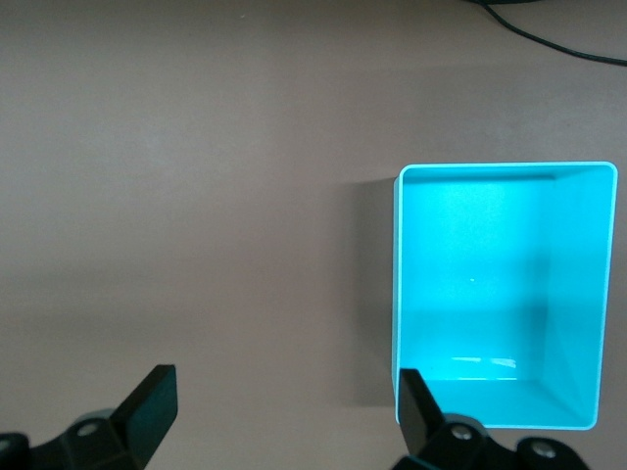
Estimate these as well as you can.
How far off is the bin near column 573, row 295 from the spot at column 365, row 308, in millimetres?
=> About 270 millimetres.
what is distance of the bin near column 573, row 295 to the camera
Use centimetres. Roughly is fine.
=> About 49 centimetres.
